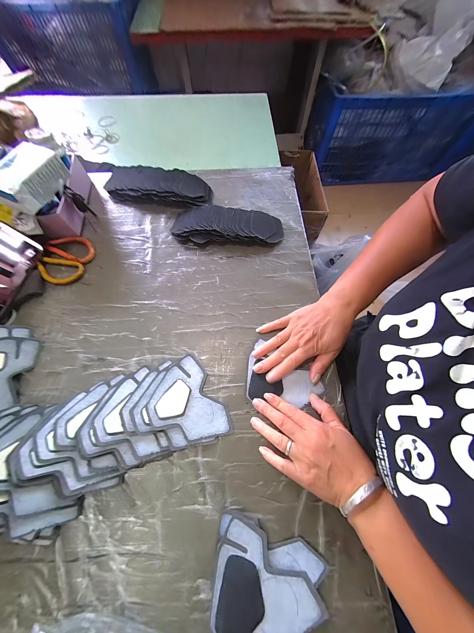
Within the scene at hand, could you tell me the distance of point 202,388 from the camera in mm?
333

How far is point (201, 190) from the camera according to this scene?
17.95 inches

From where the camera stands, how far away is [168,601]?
0.816 ft

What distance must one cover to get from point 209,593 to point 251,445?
15.9cm

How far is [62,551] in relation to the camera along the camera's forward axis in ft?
0.87

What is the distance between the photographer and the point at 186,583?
10.01 inches

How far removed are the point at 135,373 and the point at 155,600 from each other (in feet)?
0.86

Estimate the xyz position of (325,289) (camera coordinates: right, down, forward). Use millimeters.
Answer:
(402, -121, 978)

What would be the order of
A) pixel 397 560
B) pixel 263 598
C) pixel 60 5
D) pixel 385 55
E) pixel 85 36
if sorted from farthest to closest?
pixel 385 55
pixel 85 36
pixel 60 5
pixel 263 598
pixel 397 560

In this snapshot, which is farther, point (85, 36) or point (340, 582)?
point (85, 36)

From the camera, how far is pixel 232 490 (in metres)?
0.29

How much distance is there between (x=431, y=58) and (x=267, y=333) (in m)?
2.33

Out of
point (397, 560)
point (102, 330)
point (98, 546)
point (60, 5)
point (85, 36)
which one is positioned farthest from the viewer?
point (85, 36)

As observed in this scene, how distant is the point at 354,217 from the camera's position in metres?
1.59

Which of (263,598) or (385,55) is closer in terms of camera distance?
(263,598)

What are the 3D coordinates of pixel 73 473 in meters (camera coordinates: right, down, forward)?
(-0.206, 0.197, 0.269)

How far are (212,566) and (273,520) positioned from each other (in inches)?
3.48

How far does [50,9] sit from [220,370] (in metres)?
1.34

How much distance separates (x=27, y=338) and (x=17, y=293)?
8.8cm

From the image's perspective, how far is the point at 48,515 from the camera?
0.26 meters

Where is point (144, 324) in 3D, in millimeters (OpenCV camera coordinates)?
(-161, 14, 374)

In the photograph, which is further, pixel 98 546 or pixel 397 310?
pixel 98 546

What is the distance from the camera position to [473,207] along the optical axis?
22.8cm
